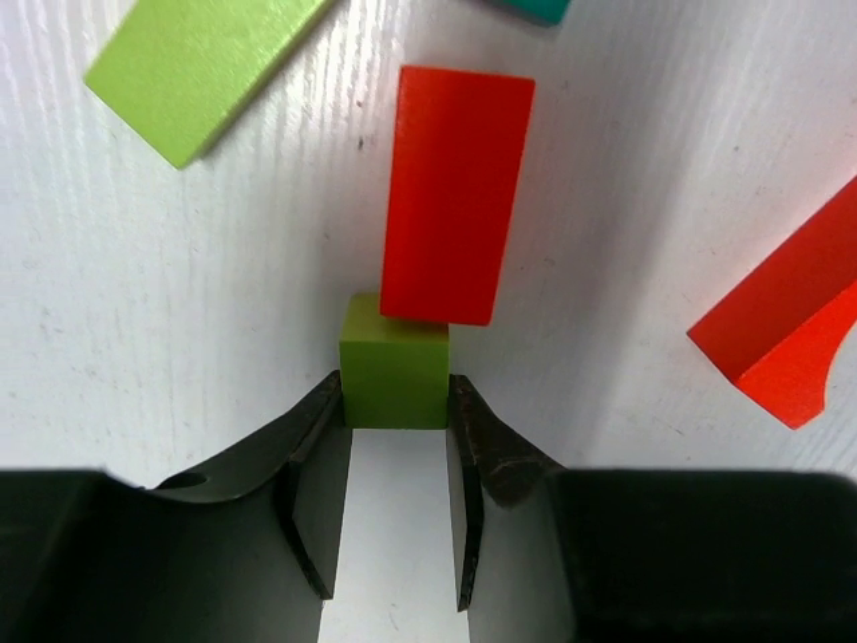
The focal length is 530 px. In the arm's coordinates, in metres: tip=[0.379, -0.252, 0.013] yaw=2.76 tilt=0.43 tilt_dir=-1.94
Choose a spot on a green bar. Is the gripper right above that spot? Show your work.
Green bar: pixel (202, 66)
Where the gripper would land: (399, 385)
Offset right in the picture ≈ -0.037 m
Offset up in the picture ≈ 0.082 m
Picture right, in the arm's axes = (cos(yaw), sin(yaw)) = (cos(2.76), sin(2.76)) = (-0.928, 0.372)
Picture up, in the arm's axes = (-sin(yaw), cos(yaw)) = (-0.372, -0.928)
Move = offset right × picture right + offset up × picture up = -0.037 × (-0.928, 0.372) + 0.082 × (-0.372, -0.928) = (0.004, -0.090) m
Target = tip + move = (0.379, -0.252) + (0.004, -0.090) = (0.383, -0.342) m
Length of the move = √(0.004² + (-0.090)²) = 0.090 m
Lined up (within 0.02 m)? 0.090 ≥ 0.02, so no
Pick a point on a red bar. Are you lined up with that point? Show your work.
Red bar: pixel (457, 193)
Where the gripper would land: (399, 385)
Offset right in the picture ≈ 0.013 m
Offset up in the picture ≈ 0.059 m
Picture right, in the arm's axes = (cos(yaw), sin(yaw)) = (cos(2.76), sin(2.76)) = (-0.928, 0.372)
Picture up, in the arm's axes = (-sin(yaw), cos(yaw)) = (-0.372, -0.928)
Move = offset right × picture right + offset up × picture up = 0.013 × (-0.928, 0.372) + 0.059 × (-0.372, -0.928) = (-0.034, -0.050) m
Target = tip + move = (0.379, -0.252) + (-0.034, -0.050) = (0.345, -0.302) m
Length of the move = √((-0.034)² + (-0.050)²) = 0.060 m
Lined up (within 0.02 m)? 0.060 ≥ 0.02, so no
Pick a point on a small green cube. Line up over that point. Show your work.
Small green cube: pixel (391, 369)
Where the gripper would land: (399, 385)
Offset right in the picture ≈ -0.001 m
Offset up in the picture ≈ 0.019 m
Picture right, in the arm's axes = (cos(yaw), sin(yaw)) = (cos(2.76), sin(2.76)) = (-0.928, 0.372)
Picture up, in the arm's axes = (-sin(yaw), cos(yaw)) = (-0.372, -0.928)
Move = offset right × picture right + offset up × picture up = -0.001 × (-0.928, 0.372) + 0.019 × (-0.372, -0.928) = (-0.006, -0.018) m
Target = tip + move = (0.379, -0.252) + (-0.006, -0.018) = (0.373, -0.270) m
Length of the move = √((-0.006)² + (-0.018)²) = 0.019 m
Lined up before the move (within 0.02 m)? 0.019 < 0.02, so yes
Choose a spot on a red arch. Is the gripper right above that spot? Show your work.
Red arch: pixel (785, 335)
Where the gripper would land: (399, 385)
Offset right in the picture ≈ 0.087 m
Offset up in the picture ≈ 0.028 m
Picture right, in the arm's axes = (cos(yaw), sin(yaw)) = (cos(2.76), sin(2.76)) = (-0.928, 0.372)
Picture up, in the arm's axes = (-sin(yaw), cos(yaw)) = (-0.372, -0.928)
Move = offset right × picture right + offset up × picture up = 0.087 × (-0.928, 0.372) + 0.028 × (-0.372, -0.928) = (-0.091, 0.006) m
Target = tip + move = (0.379, -0.252) + (-0.091, 0.006) = (0.288, -0.246) m
Length of the move = √((-0.091)² + 0.006²) = 0.091 m
Lined up (within 0.02 m)? 0.091 ≥ 0.02, so no
